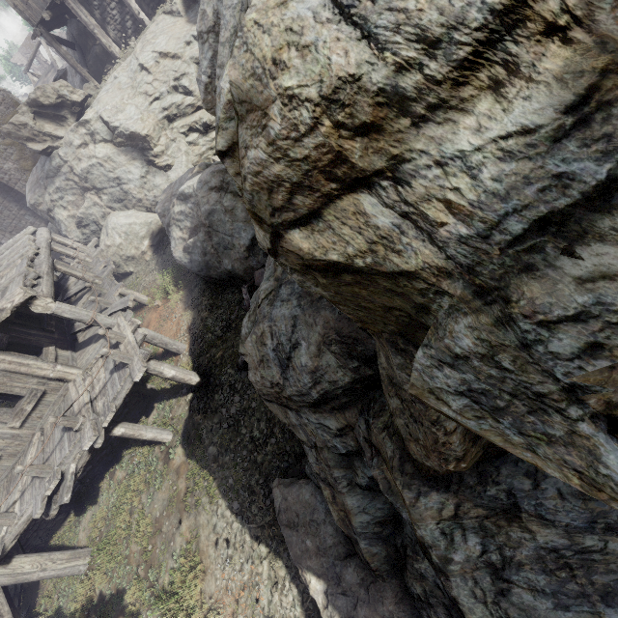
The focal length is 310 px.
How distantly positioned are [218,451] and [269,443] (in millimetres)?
1913

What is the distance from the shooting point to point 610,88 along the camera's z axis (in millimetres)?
854

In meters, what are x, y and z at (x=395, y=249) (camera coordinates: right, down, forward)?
(0.37, -0.25, 1.32)

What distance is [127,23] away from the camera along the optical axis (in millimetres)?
17906

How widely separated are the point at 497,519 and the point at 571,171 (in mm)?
2873

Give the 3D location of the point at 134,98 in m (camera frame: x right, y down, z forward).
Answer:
(-8.47, -10.26, 15.02)

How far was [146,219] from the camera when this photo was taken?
16.4m

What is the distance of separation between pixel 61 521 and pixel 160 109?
17.9m

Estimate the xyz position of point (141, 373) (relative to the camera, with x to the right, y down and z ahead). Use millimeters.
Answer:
(-4414, 1692, 8141)

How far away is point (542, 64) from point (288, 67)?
0.84 metres

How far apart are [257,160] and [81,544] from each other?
49.0 feet

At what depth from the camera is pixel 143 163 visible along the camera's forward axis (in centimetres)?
1579

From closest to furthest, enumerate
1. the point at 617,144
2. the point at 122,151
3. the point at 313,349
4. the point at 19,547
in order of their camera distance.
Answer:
the point at 617,144, the point at 313,349, the point at 19,547, the point at 122,151

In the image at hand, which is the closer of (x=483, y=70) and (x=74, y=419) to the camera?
(x=483, y=70)

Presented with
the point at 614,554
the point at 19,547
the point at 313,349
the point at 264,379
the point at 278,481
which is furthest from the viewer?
the point at 19,547

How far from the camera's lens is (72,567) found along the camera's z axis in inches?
386

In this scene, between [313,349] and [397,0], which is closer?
[397,0]

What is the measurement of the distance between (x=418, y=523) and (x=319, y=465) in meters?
2.91

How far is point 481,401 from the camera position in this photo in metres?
1.33

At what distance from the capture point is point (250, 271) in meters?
10.3

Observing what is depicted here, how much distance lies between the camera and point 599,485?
1.17m

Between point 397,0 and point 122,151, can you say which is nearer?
point 397,0

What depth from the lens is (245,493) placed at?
7.83 m
